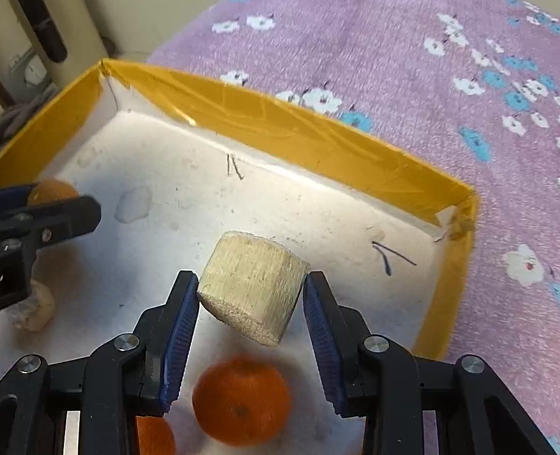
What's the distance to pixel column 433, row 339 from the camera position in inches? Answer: Approx. 4.1 inches
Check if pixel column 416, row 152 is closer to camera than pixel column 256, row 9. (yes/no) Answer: Yes
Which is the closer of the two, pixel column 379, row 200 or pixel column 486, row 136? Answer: Pixel column 379, row 200
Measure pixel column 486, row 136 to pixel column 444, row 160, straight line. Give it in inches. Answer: Approx. 1.8 inches
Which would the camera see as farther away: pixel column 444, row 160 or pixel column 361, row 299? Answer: Pixel column 444, row 160
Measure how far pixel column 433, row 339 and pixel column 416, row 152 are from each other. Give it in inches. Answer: Approx. 4.6 inches
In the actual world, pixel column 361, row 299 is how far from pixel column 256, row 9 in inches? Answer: Approx. 11.0 inches
